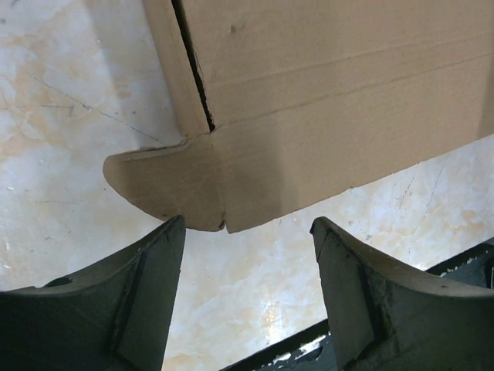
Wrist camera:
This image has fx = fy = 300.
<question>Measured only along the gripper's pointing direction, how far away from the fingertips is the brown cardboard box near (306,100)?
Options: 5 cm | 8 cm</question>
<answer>5 cm</answer>
